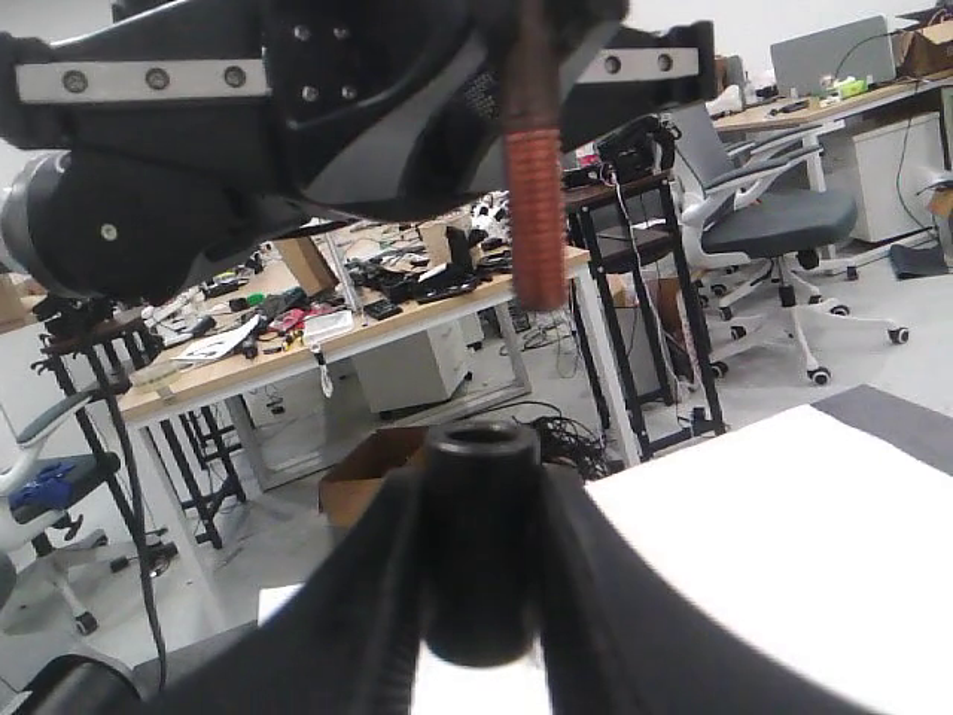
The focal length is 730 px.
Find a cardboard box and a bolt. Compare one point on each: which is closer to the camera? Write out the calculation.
Cardboard box: pixel (346, 492), depth ≈ 219.4 cm
Bolt: pixel (75, 81), depth ≈ 14.1 cm
Comparison: 14.1 < 219.4
Closer to the camera: bolt
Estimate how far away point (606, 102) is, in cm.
18.3
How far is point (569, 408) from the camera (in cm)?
271.1
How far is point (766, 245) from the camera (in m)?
2.41
